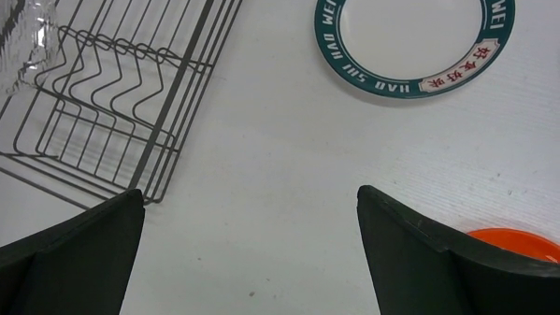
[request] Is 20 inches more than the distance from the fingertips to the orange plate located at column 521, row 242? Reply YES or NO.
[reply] YES
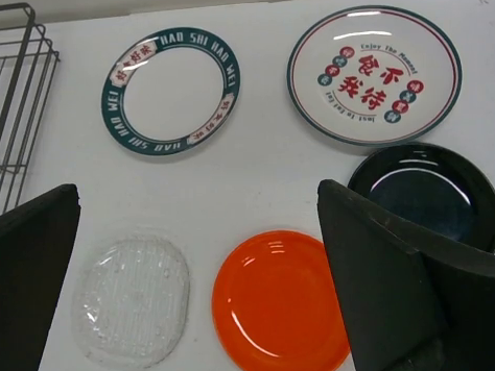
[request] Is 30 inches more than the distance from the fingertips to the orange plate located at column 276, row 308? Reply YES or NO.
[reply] YES
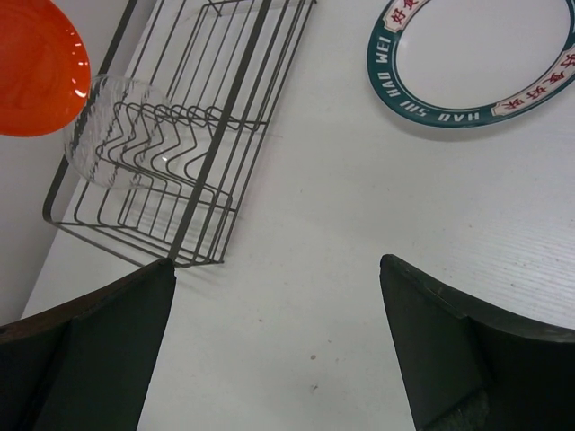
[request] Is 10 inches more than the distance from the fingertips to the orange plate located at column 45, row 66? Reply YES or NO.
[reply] NO
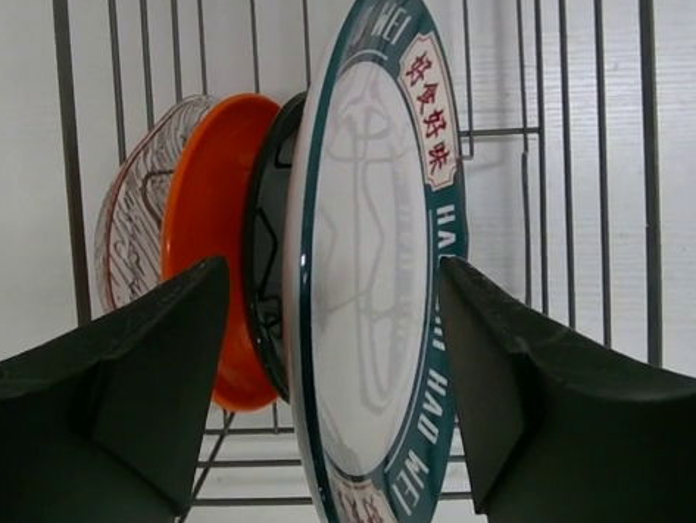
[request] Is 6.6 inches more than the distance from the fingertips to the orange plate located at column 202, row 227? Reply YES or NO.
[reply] YES
